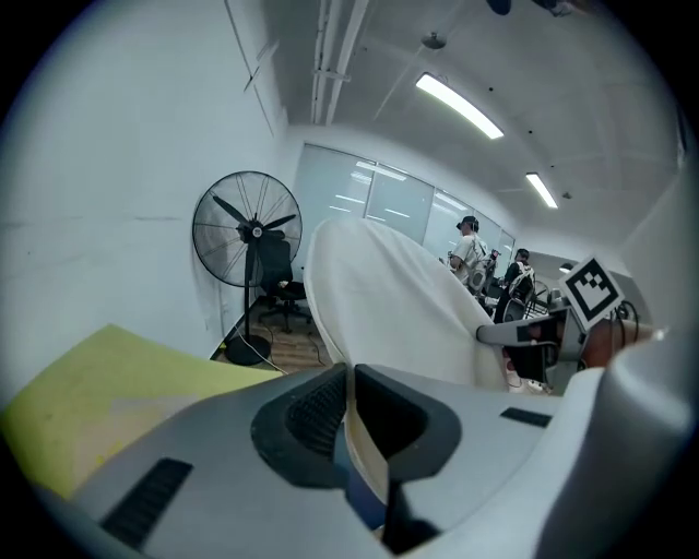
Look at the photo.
the point at (454, 230)-the point at (335, 171) closer to camera = The point at (335, 171).
the point at (329, 206) z-depth = 2.51 m.
depth reading for the point at (237, 203) = 0.92 m.
the point at (359, 143) depth estimate = 2.33 m.
distance from the point at (333, 153) to the point at (454, 230) = 2.76 m.
